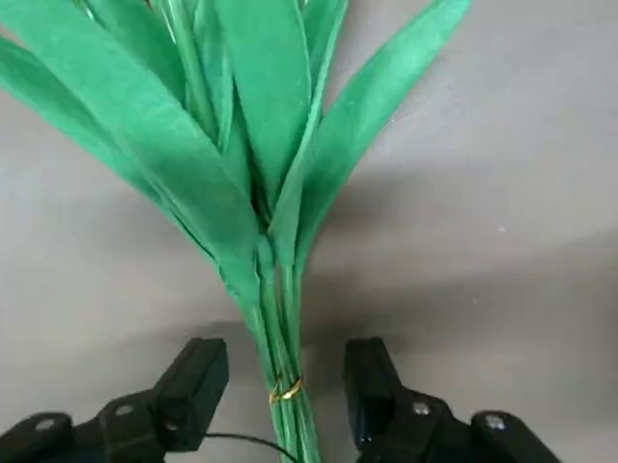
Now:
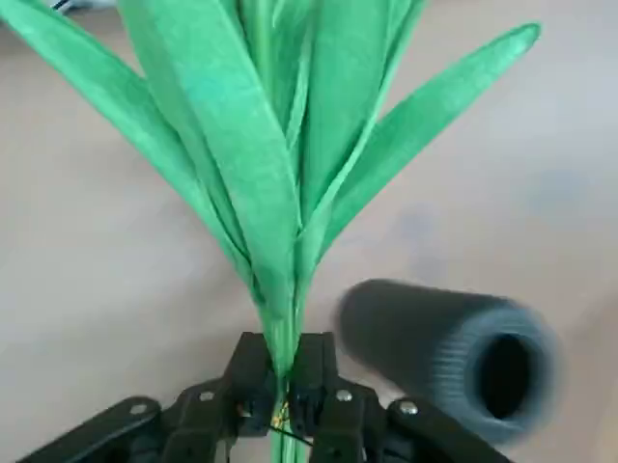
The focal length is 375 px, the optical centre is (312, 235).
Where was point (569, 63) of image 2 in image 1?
out of view
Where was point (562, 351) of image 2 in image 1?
out of view
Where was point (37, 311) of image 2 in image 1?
[25, 146]
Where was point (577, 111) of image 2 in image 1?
out of view
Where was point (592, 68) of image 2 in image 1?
out of view
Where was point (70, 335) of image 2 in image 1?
[82, 204]
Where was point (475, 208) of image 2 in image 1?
out of view
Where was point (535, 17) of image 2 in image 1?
out of view
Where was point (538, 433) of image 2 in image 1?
out of view
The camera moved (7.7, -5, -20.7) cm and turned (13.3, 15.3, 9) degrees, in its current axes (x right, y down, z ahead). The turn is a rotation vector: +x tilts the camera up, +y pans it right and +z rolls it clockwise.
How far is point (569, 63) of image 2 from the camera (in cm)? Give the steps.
In image 1: out of view, so can't triangulate
Depth by eye ~ 49.7 cm
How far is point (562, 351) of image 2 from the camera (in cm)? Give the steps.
In image 1: out of view, so can't triangulate
Depth by eye ~ 47.1 cm
